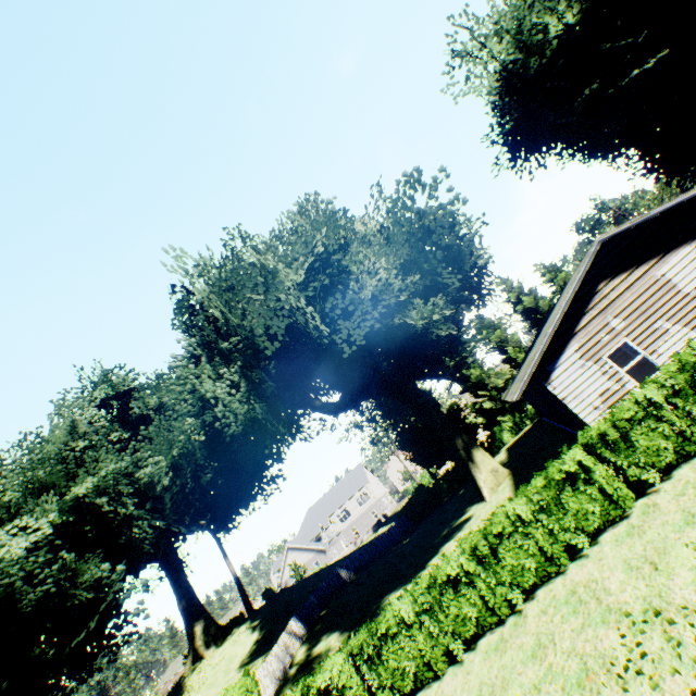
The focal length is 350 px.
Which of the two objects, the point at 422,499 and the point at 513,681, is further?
the point at 422,499

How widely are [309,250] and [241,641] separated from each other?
32.9 m

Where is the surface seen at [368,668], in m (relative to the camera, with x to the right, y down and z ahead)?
(0.53, 8.41, 9.13)

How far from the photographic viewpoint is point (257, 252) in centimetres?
2991

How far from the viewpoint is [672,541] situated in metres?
6.71

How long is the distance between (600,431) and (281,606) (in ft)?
108

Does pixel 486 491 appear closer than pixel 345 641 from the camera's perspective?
No

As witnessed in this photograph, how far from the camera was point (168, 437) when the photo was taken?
2864 cm

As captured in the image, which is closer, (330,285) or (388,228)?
(330,285)

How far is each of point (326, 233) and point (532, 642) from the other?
610 inches

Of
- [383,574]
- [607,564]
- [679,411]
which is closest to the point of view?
[607,564]

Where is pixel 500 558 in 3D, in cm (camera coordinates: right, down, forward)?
(393, 541, 895)

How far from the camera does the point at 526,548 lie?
8891 mm

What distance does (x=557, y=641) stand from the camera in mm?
6754

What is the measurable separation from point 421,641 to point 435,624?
20.9 inches

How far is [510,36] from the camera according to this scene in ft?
62.4

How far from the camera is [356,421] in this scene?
185 ft

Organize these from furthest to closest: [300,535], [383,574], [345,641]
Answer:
[300,535] > [383,574] > [345,641]

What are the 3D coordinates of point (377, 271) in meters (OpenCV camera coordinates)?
(1.55, -3.99, 18.09)

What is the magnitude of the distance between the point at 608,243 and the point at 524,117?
1149cm

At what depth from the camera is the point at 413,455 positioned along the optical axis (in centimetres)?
4722

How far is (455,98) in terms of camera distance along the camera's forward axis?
2284cm

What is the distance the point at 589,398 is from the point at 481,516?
384 inches
